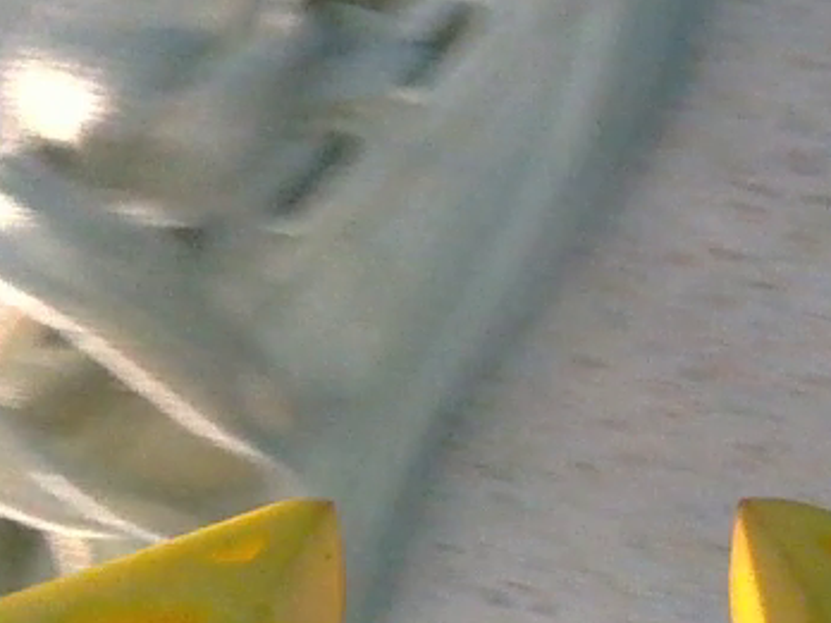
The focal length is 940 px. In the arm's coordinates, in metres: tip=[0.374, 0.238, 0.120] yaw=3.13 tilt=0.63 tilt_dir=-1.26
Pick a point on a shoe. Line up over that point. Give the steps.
Shoe: at (352, 144)
Going straight down, the gripper lands at: (647, 429)
Error right in the picture ~ -0.043 m
Error up in the picture ~ 0.053 m
Picture right, in the arm's axes = (cos(yaw), sin(yaw)) = (cos(3.13), sin(3.13)) = (-1.000, 0.012)
Picture up, in the arm's axes = (-sin(yaw), cos(yaw)) = (-0.012, -1.000)
Move = error right * picture right + error up * picture up = -0.043 * (-1.000, 0.012) + 0.053 * (-0.012, -1.000) = (0.042, -0.054) m
Target = tip + move = (0.374, 0.238) + (0.042, -0.054) = (0.416, 0.184) m
Distance to move = sqrt(0.042**2 + (-0.054)**2) = 0.068 m
Lined up before the move (within 0.02 m)? 0.068 >= 0.02, so no
